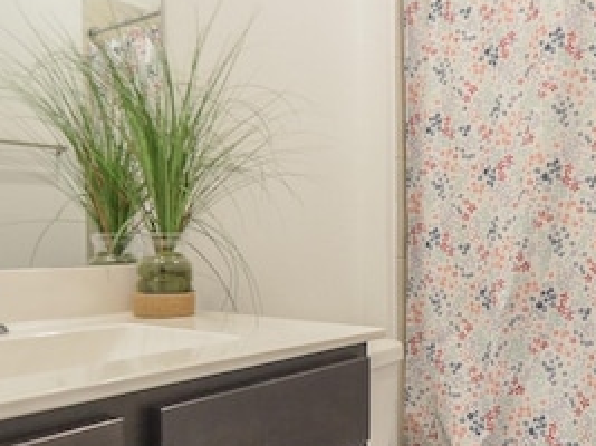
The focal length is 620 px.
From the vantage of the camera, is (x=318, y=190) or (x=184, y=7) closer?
(x=184, y=7)

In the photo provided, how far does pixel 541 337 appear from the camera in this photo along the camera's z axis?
5.10ft

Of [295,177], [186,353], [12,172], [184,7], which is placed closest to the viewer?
[186,353]

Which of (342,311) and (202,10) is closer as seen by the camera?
(202,10)

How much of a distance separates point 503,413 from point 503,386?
0.07 meters

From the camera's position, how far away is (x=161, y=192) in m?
1.15

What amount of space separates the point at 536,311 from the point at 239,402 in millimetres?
1066

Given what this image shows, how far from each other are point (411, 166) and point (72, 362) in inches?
45.9

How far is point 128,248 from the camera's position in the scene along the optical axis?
49.0 inches

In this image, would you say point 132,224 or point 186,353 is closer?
point 186,353

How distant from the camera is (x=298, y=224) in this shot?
1588mm

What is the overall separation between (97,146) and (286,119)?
518mm

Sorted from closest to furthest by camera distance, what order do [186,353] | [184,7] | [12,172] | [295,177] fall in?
[186,353] → [12,172] → [184,7] → [295,177]

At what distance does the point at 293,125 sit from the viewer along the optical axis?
5.18ft

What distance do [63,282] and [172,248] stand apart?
0.65 ft

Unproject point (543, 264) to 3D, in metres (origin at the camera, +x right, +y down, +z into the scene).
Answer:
(0.64, 0.11, 1.57)

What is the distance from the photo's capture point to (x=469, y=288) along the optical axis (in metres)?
1.68

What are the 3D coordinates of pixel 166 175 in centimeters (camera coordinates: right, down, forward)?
(-23, -9, 115)

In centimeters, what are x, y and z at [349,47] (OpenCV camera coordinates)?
(15, -50, 178)

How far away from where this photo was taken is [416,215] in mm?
1818

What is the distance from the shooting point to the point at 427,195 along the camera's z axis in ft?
5.84

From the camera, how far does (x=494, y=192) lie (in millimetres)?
1645

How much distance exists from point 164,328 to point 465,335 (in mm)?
955
